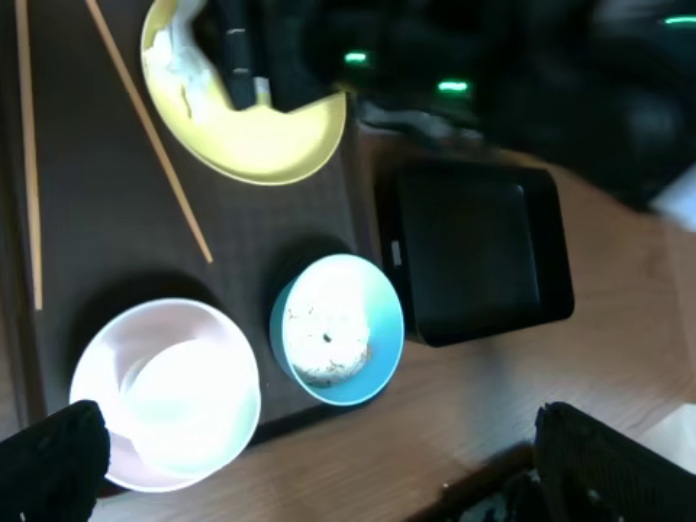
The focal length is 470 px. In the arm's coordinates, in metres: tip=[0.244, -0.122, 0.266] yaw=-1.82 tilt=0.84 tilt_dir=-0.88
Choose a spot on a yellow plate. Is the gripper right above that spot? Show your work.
Yellow plate: pixel (267, 147)
Where the gripper would land: (104, 374)
Error right in the picture ≈ 0.119 m
Error up in the picture ≈ 0.191 m
Picture right, in the arm's axes = (cos(yaw), sin(yaw)) = (cos(-1.82), sin(-1.82)) = (-0.247, -0.969)
Picture up, in the arm's axes = (-sin(yaw), cos(yaw)) = (0.969, -0.247)
Move = error right * picture right + error up * picture up = 0.119 * (-0.247, -0.969) + 0.191 * (0.969, -0.247) = (0.156, -0.162) m
New position = tip + move = (0.244, -0.122) + (0.156, -0.162) = (0.400, -0.284) m
Distance to move = sqrt(0.156^2 + (-0.162)^2) = 0.225 m
Lined up (within 0.02 m)? 0.225 >= 0.02, so no
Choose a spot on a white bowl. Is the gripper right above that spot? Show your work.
White bowl: pixel (164, 324)
Where the gripper would land: (104, 374)
Error right in the picture ≈ 0.034 m
Error up in the picture ≈ 0.033 m
Picture right, in the arm's axes = (cos(yaw), sin(yaw)) = (cos(-1.82), sin(-1.82)) = (-0.247, -0.969)
Picture up, in the arm's axes = (-sin(yaw), cos(yaw)) = (0.969, -0.247)
Move = error right * picture right + error up * picture up = 0.034 * (-0.247, -0.969) + 0.033 * (0.969, -0.247) = (0.024, -0.041) m
New position = tip + move = (0.244, -0.122) + (0.024, -0.041) = (0.268, -0.163) m
Distance to move = sqrt(0.024^2 + (-0.041)^2) = 0.048 m
Lined up (within 0.02 m)? 0.048 >= 0.02, so no
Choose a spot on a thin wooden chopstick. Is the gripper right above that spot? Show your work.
Thin wooden chopstick: pixel (145, 121)
Where the gripper would land: (104, 374)
Error right in the picture ≈ 0.016 m
Error up in the picture ≈ 0.188 m
Picture right, in the arm's axes = (cos(yaw), sin(yaw)) = (cos(-1.82), sin(-1.82)) = (-0.247, -0.969)
Picture up, in the arm's axes = (-sin(yaw), cos(yaw)) = (0.969, -0.247)
Move = error right * picture right + error up * picture up = 0.016 * (-0.247, -0.969) + 0.188 * (0.969, -0.247) = (0.178, -0.062) m
New position = tip + move = (0.244, -0.122) + (0.178, -0.062) = (0.422, -0.184) m
Distance to move = sqrt(0.178^2 + (-0.062)^2) = 0.188 m
Lined up (within 0.02 m)? 0.188 >= 0.02, so no
